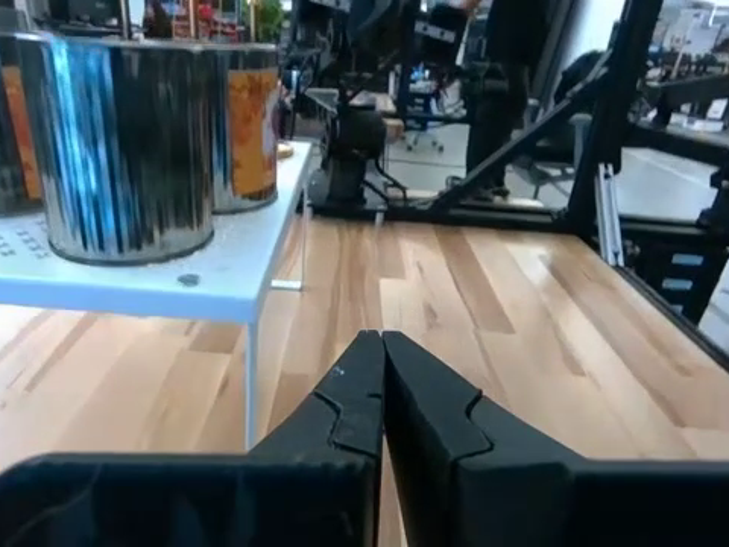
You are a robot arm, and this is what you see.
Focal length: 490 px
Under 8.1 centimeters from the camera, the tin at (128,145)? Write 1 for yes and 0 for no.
0
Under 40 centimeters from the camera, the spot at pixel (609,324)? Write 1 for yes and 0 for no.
0
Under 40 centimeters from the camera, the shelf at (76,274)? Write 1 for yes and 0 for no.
1
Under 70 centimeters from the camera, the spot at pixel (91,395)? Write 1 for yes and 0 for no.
1
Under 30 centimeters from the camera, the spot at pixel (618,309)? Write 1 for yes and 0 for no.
0
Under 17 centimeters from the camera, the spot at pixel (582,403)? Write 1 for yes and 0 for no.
0
